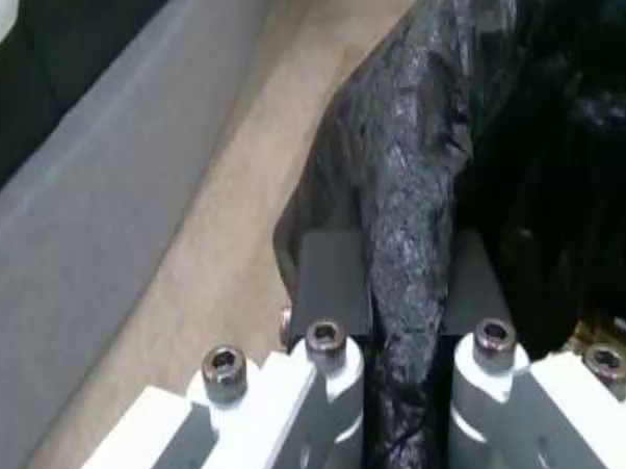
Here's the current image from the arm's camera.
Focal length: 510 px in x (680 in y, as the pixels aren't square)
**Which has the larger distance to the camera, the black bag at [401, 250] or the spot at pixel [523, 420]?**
The black bag at [401, 250].

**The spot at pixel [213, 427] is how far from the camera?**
Approx. 0.09 m.

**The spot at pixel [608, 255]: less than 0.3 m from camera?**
Yep.

